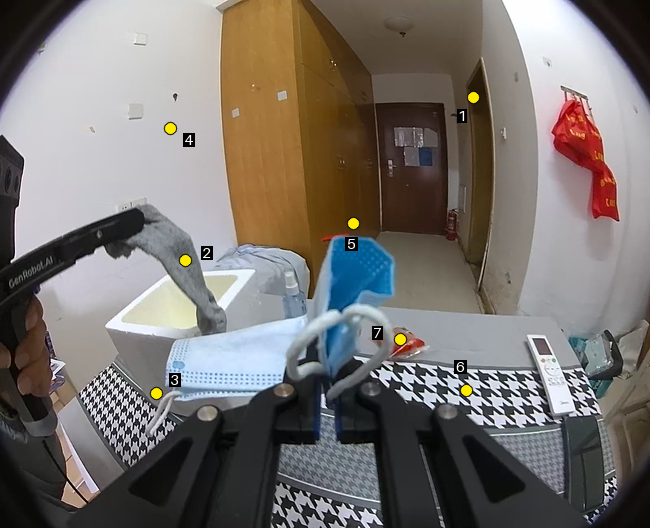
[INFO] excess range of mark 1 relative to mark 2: 153 centimeters
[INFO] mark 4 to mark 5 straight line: 183 centimeters
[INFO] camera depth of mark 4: 101 centimeters
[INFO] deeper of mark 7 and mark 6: Mark 7
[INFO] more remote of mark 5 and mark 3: Mark 5
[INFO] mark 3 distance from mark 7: 39 centimeters
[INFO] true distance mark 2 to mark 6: 39 centimeters
